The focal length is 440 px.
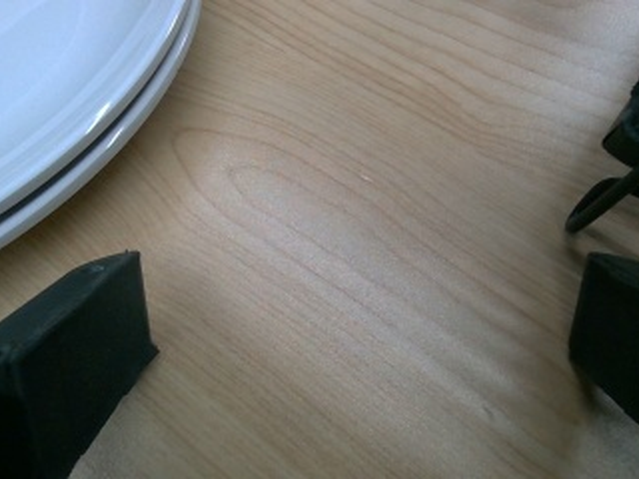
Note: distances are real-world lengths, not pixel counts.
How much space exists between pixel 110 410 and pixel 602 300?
0.086 m

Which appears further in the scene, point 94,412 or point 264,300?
point 264,300

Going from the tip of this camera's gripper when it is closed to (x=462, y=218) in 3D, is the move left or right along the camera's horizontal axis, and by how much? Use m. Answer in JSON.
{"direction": "right", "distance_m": 0.027}

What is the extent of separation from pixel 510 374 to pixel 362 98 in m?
0.084

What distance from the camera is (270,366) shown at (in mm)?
94

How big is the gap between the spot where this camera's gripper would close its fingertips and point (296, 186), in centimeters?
2.6

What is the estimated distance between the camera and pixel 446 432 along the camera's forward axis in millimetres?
88

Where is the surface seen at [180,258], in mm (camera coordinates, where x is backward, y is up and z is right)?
(-106, -5, -34)

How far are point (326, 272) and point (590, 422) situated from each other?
0.064 meters

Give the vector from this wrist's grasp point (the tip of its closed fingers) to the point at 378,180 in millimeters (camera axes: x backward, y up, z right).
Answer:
(-3, 22, 6)

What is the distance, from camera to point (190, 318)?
9.9cm

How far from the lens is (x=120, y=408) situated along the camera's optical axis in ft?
0.296

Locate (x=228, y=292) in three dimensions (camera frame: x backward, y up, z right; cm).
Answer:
(-10.2, -1.2, -2.1)

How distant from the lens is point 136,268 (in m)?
0.078

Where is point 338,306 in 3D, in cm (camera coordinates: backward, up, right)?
(-10.0, -1.5, 0.4)

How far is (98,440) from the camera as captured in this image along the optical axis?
88 mm

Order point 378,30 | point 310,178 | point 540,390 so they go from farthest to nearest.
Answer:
point 378,30 → point 310,178 → point 540,390

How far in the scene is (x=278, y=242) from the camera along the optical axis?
0.108 metres

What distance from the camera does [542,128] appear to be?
0.123 m

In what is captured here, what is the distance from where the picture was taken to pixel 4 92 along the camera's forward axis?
0.128 metres

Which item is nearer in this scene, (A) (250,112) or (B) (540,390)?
(B) (540,390)

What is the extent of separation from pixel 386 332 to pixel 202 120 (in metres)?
0.079

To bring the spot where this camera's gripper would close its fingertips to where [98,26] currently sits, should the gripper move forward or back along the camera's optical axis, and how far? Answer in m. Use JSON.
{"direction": "forward", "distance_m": 0.022}

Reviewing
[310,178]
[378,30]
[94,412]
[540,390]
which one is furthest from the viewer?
[378,30]

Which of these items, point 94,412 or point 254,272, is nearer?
point 94,412

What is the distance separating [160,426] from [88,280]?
0.038 metres
